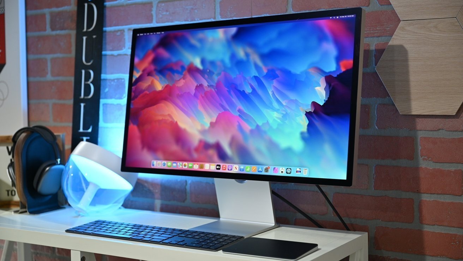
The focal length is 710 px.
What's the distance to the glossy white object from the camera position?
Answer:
1.74 m
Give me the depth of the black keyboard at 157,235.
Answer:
1.52 m
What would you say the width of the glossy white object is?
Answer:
0.18 m
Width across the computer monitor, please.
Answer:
0.53 m
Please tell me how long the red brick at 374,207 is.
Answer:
0.19 m
